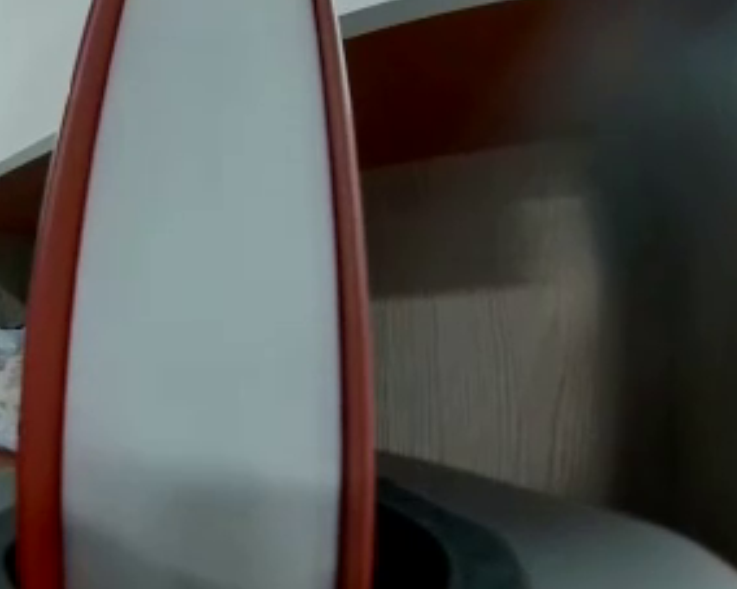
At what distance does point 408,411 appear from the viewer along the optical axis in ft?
0.797

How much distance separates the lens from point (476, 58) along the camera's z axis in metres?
0.142

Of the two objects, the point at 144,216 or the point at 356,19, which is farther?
the point at 356,19

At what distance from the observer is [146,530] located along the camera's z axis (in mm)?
58

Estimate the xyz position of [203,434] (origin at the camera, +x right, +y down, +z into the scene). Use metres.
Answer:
(-0.027, 0.025, 0.063)

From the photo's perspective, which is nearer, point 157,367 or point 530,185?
point 157,367

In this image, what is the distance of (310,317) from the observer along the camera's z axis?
72 mm

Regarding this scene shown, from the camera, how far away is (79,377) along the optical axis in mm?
56

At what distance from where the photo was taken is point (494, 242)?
0.235 m

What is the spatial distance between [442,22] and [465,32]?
11mm

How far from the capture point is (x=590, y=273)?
8.88 inches

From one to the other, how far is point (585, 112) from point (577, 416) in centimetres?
16.1

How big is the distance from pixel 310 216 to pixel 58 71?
1.757 feet

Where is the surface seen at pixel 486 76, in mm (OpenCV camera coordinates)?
(54, -88, 156)

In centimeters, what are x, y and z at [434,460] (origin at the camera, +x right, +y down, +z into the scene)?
(4.2, 9.8, 24.0)

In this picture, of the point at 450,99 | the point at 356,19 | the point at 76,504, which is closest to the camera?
the point at 76,504

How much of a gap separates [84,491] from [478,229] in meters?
0.227

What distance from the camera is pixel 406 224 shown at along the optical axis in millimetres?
244

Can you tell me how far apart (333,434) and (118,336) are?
0.042m

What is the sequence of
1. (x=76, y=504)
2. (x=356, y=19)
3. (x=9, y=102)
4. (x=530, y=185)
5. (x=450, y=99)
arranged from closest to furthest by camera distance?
(x=76, y=504), (x=356, y=19), (x=450, y=99), (x=530, y=185), (x=9, y=102)

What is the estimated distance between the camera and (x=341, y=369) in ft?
0.237

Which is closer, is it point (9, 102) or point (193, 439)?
point (193, 439)
